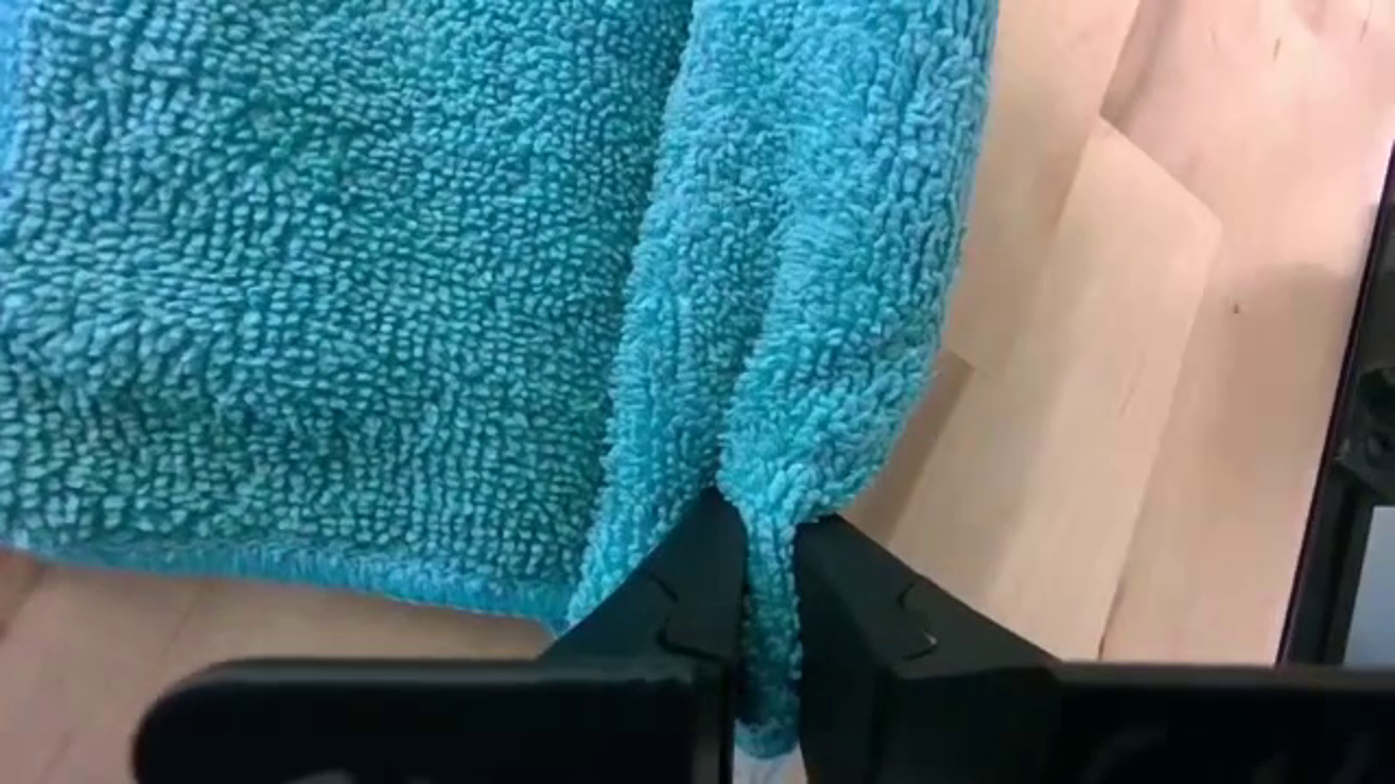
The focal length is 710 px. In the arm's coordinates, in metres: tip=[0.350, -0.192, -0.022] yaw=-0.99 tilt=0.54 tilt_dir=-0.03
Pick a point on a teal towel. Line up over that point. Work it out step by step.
Teal towel: at (476, 268)
Spot straight below the gripper: (750, 517)
Error right in the picture ≈ -0.044 m
Error up in the picture ≈ 0.039 m
Picture right, in the arm's axes = (cos(yaw), sin(yaw)) = (cos(-0.99), sin(-0.99)) = (0.549, -0.836)
Picture up, in the arm's axes = (-sin(yaw), cos(yaw)) = (0.836, 0.549)
Move = error right × picture right + error up × picture up = -0.044 × (0.549, -0.836) + 0.039 × (0.836, 0.549) = (0.008, 0.058) m
Goal = tip + move = (0.350, -0.192) + (0.008, 0.058) = (0.358, -0.134) m
Distance to move = √(0.008² + 0.058²) = 0.059 m
Lined up before the move (within 0.02 m)? 0.059 ≥ 0.02, so no
